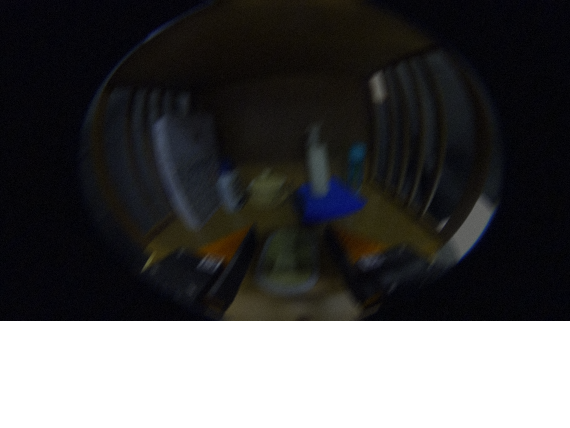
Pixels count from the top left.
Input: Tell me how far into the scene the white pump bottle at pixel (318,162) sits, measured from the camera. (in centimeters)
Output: roughly 32.6 cm
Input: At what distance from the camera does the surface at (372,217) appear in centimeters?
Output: roughly 24.3 cm
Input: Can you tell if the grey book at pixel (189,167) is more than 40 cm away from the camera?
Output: no
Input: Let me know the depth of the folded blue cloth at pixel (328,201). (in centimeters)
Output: roughly 29.6 cm
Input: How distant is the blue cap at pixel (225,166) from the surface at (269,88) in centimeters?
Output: roughly 26.5 cm
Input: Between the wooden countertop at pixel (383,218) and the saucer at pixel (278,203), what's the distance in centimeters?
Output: roughly 23.2 cm
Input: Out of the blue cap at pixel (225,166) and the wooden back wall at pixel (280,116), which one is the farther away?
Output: the wooden back wall
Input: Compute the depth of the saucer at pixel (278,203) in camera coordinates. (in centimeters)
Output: roughly 31.8 cm
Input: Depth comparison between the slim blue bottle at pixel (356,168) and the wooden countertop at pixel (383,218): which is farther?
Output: the slim blue bottle
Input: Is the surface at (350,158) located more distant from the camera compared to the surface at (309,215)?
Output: yes
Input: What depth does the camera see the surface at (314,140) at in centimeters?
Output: roughly 32.9 cm
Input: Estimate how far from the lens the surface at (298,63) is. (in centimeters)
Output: roughly 25.8 cm
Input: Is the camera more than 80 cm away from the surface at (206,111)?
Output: no
